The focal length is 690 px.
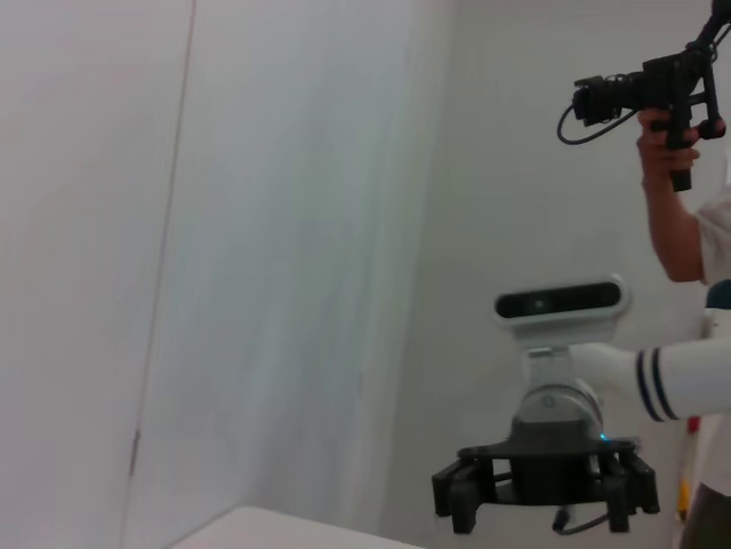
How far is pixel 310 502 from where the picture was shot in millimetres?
1173

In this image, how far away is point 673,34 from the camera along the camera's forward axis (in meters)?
1.56

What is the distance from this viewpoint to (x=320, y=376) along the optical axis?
3.737ft

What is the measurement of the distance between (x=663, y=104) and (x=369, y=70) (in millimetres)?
506

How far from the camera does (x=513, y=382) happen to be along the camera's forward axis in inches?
63.12

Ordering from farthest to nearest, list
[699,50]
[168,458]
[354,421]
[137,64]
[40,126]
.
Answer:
[354,421] → [699,50] → [168,458] → [137,64] → [40,126]

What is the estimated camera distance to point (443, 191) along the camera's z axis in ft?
5.44

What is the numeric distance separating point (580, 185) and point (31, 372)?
4.351 feet

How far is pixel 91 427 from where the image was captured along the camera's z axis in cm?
61.2

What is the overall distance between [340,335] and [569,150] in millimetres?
756

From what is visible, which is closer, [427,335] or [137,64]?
[137,64]

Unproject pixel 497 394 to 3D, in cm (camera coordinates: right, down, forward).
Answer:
(32.1, 26.8, 161.1)

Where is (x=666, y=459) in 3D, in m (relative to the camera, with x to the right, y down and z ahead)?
(0.677, 0.399, 1.547)

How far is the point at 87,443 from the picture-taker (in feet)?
1.99

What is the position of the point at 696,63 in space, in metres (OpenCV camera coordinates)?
(0.563, -0.358, 1.172)

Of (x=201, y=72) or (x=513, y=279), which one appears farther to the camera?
(x=513, y=279)

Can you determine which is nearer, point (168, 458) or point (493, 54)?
point (168, 458)

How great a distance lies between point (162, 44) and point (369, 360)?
0.88 m

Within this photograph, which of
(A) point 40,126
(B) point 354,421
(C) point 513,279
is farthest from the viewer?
(C) point 513,279

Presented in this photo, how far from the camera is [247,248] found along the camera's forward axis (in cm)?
83.3

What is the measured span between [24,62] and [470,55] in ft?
4.35

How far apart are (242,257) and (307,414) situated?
373 mm

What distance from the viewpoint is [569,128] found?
5.264 ft
